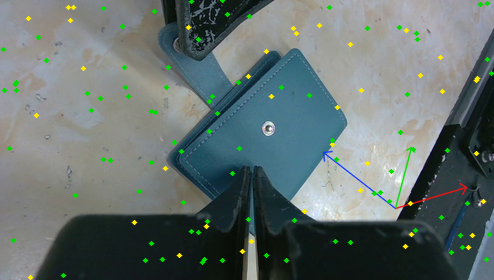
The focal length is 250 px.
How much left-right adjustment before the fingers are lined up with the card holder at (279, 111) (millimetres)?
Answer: right by 19 mm
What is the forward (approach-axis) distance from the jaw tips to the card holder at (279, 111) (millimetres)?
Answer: 38 mm
